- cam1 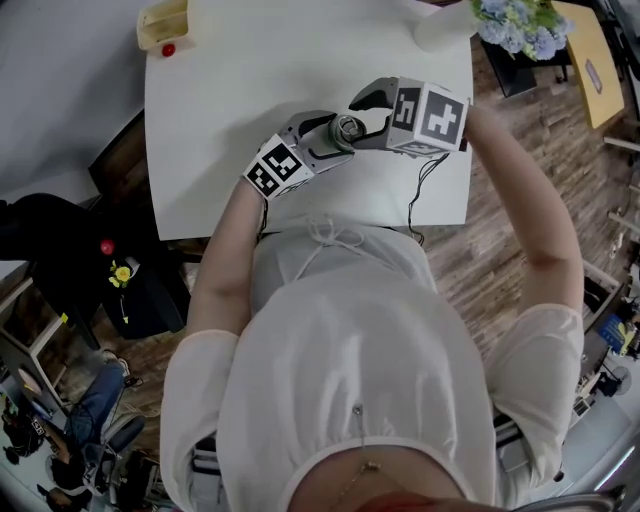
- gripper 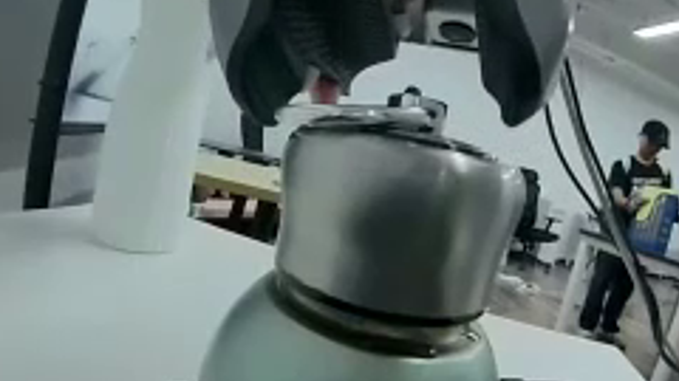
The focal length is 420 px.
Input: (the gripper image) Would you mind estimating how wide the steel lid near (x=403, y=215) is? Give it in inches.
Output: 2.0 inches
